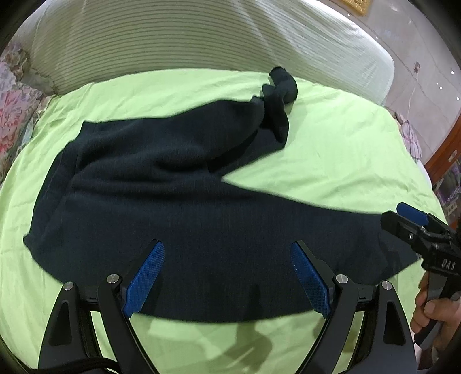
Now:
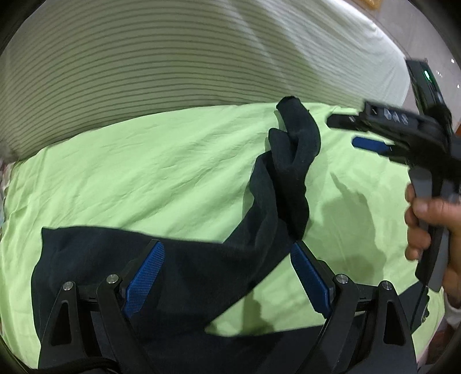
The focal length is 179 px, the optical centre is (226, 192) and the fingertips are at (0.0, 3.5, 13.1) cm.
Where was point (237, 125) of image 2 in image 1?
[240, 80]
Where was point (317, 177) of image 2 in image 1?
[298, 117]
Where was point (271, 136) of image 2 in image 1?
[263, 88]
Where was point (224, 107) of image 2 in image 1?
[232, 70]
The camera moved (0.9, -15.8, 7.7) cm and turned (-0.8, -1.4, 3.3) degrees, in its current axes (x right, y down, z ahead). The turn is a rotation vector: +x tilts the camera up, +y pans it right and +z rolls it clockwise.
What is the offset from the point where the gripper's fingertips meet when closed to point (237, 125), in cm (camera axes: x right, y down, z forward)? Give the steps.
Match in image 1: (240, 80)
Lens distortion: too large to triangulate
Depth by eye ≈ 27.1 cm
Right of the camera ≈ 1.8 cm
Down from the camera ≈ -10.7 cm
From the fingertips = (right, down, depth) - fingertips = (1.8, -10.7, 27.1) - (0.0, 3.5, 13.1) = (1.8, -14.2, 14.0) cm
Would the fingertips close on that exact spot? no
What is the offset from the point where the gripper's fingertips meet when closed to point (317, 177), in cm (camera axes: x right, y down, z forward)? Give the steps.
Match in image 1: (298, 117)
Lens distortion: too large to triangulate
Depth by eye ≈ 26.4 cm
Right of the camera ≈ 15.0 cm
Down from the camera ≈ -2.5 cm
From the fingertips = (right, down, depth) - fingertips = (15.0, -2.5, 26.4) - (0.0, 3.5, 13.1) = (15.0, -6.0, 13.3) cm
Would the fingertips close on that exact spot? no
